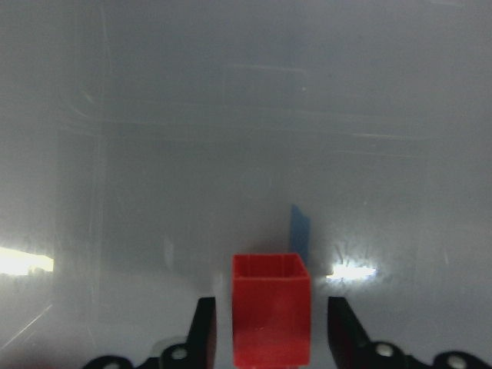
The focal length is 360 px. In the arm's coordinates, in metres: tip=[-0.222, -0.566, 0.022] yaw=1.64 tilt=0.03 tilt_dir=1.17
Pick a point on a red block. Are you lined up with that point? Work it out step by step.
Red block: at (270, 282)
Going straight down, the gripper lands at: (275, 313)
Error right in the image ≈ -0.003 m
Error up in the image ≈ 0.022 m
Image right, in the arm's axes = (cos(yaw), sin(yaw)) = (cos(1.64), sin(1.64)) = (-0.069, 0.998)
Image up, in the arm's axes = (-sin(yaw), cos(yaw)) = (-0.998, -0.069)
Move = error right × image right + error up × image up = -0.003 × (-0.069, 0.998) + 0.022 × (-0.998, -0.069) = (-0.022, -0.005) m
Target = tip + move = (-0.222, -0.566) + (-0.022, -0.005) = (-0.244, -0.571) m
Length of the move = √((-0.022)² + (-0.005)²) = 0.023 m
Lined up (within 0.02 m)? 0.023 ≥ 0.02, so no
